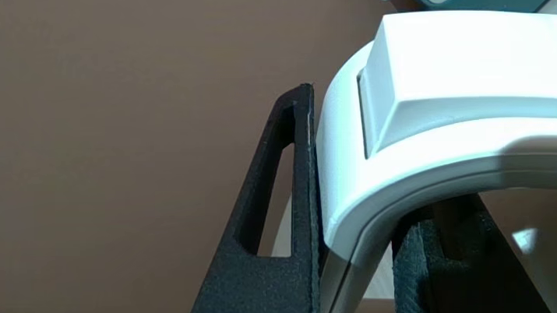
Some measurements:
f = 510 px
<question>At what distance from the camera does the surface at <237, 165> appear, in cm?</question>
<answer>56.2</answer>
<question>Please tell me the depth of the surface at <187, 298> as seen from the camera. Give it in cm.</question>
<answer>67.4</answer>
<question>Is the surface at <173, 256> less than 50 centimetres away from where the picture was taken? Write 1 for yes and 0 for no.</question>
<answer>0</answer>
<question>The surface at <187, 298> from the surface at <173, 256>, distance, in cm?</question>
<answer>7.7</answer>
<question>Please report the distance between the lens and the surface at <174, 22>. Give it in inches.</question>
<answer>17.4</answer>
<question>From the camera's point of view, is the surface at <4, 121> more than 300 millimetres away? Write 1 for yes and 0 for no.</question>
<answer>1</answer>
